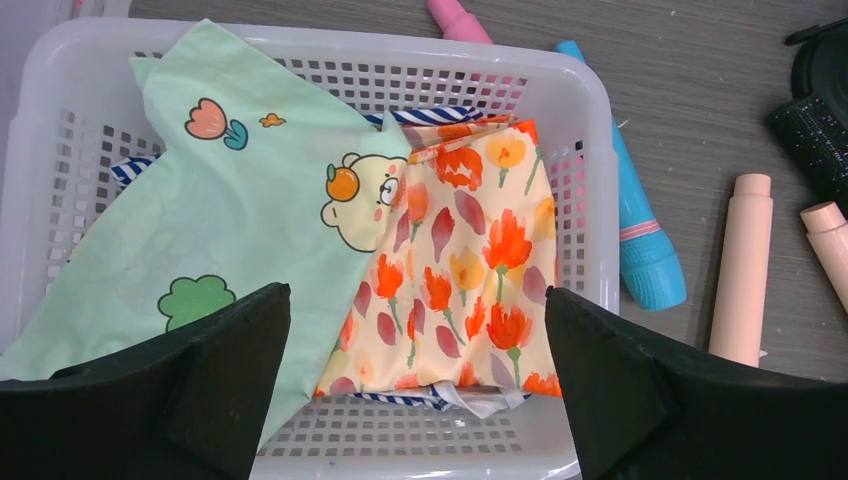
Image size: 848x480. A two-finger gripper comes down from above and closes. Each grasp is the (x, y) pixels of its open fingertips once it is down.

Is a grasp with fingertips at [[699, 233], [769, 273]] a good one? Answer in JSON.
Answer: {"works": true}

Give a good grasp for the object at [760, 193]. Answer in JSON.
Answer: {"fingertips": [[693, 262], [772, 280]]}

